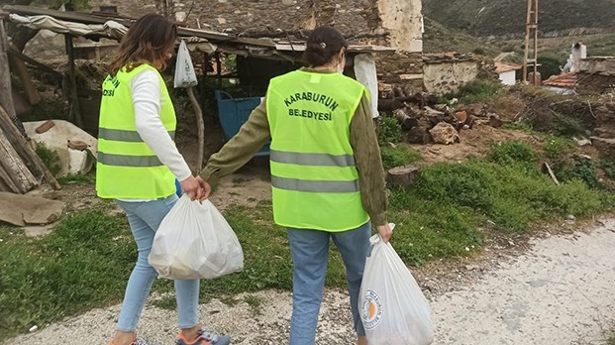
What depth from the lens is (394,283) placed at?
2.49 m

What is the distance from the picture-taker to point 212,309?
3.68 meters

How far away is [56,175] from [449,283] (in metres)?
5.24

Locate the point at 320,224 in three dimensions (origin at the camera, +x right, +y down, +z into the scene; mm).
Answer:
(60, 244, 2490)

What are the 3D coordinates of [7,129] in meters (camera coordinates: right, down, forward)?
(-3.78, -0.54, 6.66)

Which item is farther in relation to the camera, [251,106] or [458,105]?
[458,105]

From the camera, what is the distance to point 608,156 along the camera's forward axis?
8.78m

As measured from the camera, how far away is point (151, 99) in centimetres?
245

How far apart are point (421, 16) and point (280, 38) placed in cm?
741

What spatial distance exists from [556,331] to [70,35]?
7.30 m

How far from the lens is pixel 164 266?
8.35 ft

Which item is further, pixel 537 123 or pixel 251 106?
pixel 537 123

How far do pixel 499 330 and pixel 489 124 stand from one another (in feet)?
23.2

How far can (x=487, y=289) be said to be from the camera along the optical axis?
4443mm

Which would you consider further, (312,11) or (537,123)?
(312,11)

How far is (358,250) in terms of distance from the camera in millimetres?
2636

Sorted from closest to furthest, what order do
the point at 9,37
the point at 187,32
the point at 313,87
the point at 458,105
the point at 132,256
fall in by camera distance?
the point at 313,87 < the point at 132,256 < the point at 187,32 < the point at 9,37 < the point at 458,105

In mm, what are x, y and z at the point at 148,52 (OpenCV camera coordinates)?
(-779, -588, 2591)

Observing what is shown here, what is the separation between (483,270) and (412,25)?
10.5m

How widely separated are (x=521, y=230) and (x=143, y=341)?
4522mm

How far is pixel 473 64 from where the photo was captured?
45.9 feet

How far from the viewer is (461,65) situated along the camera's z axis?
45.1 ft

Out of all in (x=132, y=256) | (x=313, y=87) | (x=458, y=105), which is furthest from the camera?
(x=458, y=105)
